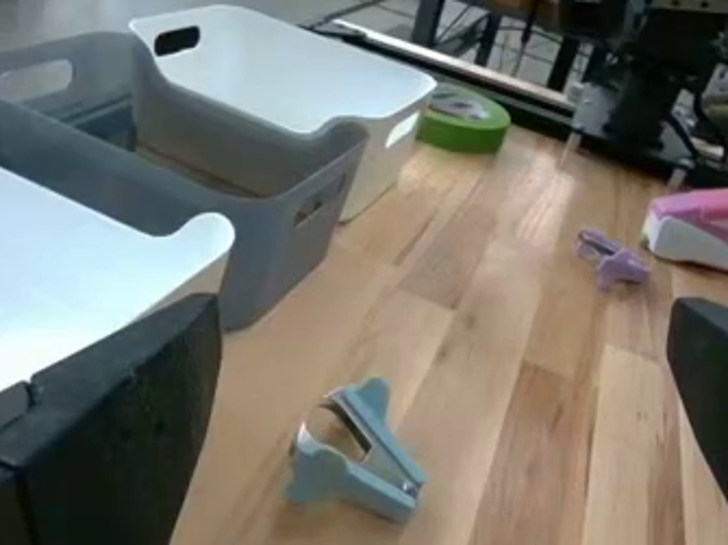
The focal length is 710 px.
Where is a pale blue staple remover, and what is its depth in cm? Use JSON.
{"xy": [377, 483], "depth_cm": 27.2}
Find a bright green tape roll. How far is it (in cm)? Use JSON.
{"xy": [463, 122], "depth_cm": 64.3}
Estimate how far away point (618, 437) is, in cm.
35.5
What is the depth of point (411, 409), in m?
0.337
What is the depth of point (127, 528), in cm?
7.7
